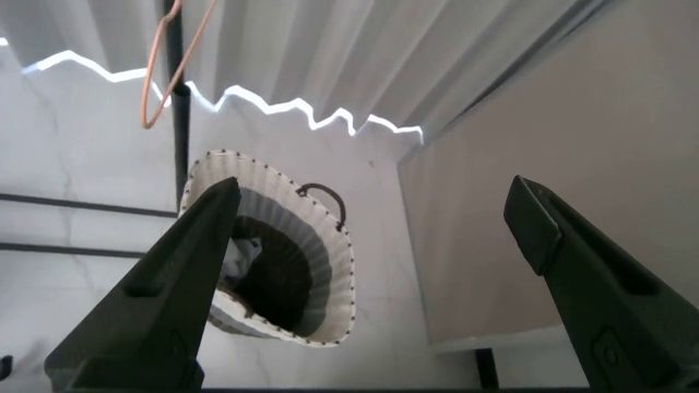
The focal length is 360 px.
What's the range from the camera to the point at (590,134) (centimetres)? 93.8 centimetres
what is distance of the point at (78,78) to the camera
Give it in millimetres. 1239 millimetres
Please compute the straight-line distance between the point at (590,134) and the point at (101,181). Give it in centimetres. 147.2 centimetres
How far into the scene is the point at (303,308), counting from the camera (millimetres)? 1074 millimetres
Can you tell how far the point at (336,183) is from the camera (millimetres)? 1485 millimetres
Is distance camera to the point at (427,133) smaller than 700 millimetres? No
